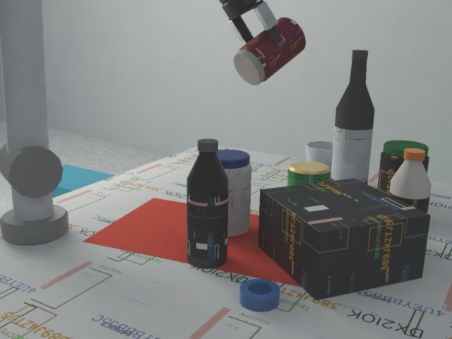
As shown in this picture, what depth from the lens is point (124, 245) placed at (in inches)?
33.59

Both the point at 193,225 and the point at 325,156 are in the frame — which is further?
the point at 325,156

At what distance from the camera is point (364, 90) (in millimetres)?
1022

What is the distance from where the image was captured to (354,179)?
2.898ft

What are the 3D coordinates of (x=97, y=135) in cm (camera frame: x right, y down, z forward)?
(-122.6, -31.9, 496.2)

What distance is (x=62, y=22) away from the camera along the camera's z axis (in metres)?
4.92

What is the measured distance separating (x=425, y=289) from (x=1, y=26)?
2.378 ft

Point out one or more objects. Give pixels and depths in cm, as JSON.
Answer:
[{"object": "jar", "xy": [268, 54], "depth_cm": 102.2}, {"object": "box", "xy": [342, 236], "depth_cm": 68.3}]

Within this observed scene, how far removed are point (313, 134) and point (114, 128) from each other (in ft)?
6.83

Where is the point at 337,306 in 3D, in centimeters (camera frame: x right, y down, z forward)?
(14.6, 18.0, 68.6)

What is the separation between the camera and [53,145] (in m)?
4.72

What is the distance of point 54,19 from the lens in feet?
16.40

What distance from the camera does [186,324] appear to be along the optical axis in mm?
641

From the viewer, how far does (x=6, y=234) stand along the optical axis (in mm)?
850

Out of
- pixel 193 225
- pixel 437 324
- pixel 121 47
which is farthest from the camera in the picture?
pixel 121 47

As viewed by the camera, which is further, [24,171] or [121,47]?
[121,47]

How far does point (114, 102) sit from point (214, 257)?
4.10m

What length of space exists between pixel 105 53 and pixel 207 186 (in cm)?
415.4
